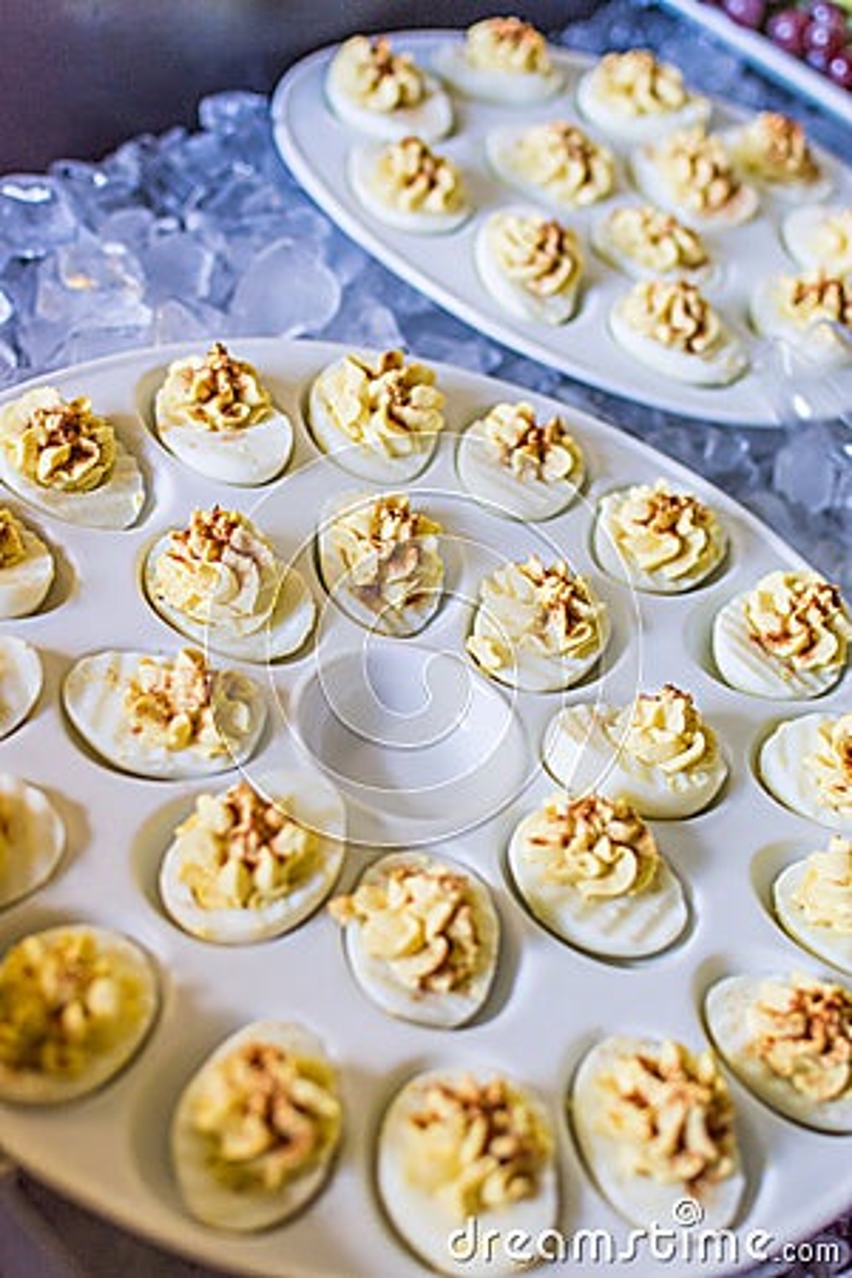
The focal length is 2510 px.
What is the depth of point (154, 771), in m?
0.676
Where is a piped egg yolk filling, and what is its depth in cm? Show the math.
Location: (475, 1145)
Opposite edges: (407, 1123), (546, 1165)
Size in pixels = √((546 − 407)² + (1165 − 1123)²) = 145 px
True size ≈ 3.6 cm
Depth = focal length × true size ÷ size in pixels = 2510 × 3.6 ÷ 145 = 62.3 cm
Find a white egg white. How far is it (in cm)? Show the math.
Location: (197, 1145)
Opposite edges: (228, 1228), (259, 1020)
Size in pixels = √((259 − 228)² + (1228 − 1020)²) = 210 px
True size ≈ 5.1 cm
Depth = focal length × true size ÷ size in pixels = 2510 × 5.1 ÷ 210 = 61.0 cm
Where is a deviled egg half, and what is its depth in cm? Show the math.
Location: (257, 1128)
Opposite edges: (220, 1228), (296, 1026)
Size in pixels = √((296 − 220)² + (1228 − 1026)²) = 216 px
True size ≈ 5.2 cm
Depth = focal length × true size ÷ size in pixels = 2510 × 5.2 ÷ 216 = 60.4 cm
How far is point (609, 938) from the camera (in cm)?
67.4
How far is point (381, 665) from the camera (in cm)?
72.8
